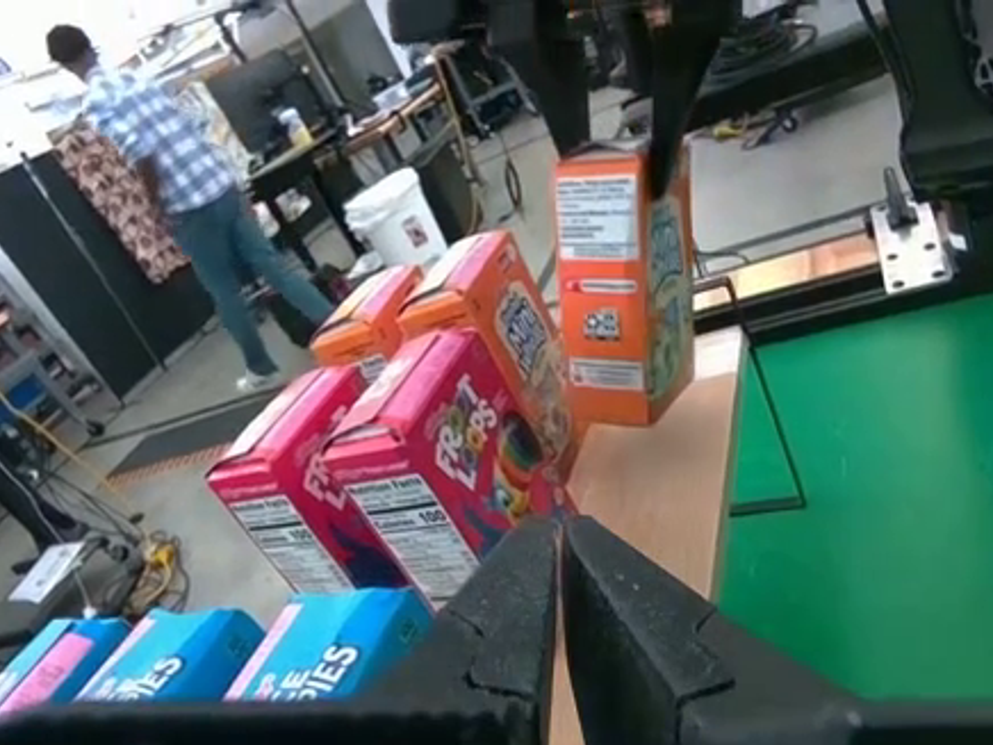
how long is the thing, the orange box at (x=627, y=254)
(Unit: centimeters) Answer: about 12.5 centimeters
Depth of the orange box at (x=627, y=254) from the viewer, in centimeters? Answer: about 31.2 centimeters
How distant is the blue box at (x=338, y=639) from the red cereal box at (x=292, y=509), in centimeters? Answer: about 13.3 centimeters
